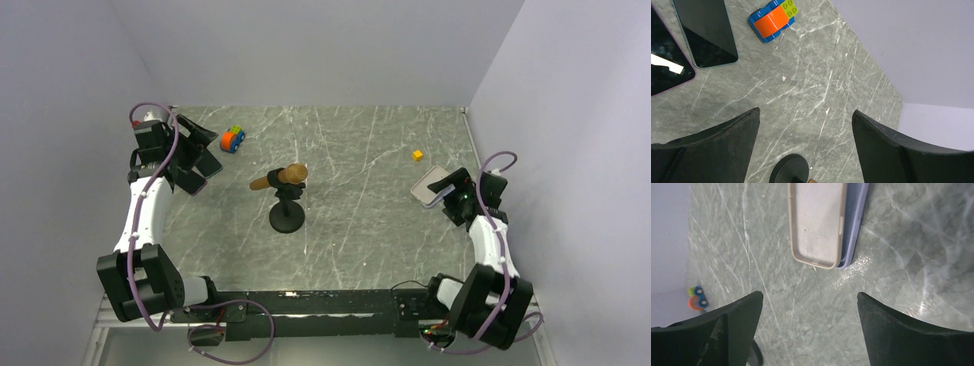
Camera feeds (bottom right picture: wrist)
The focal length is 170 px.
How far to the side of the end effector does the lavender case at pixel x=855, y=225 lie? right: 5.1 centimeters
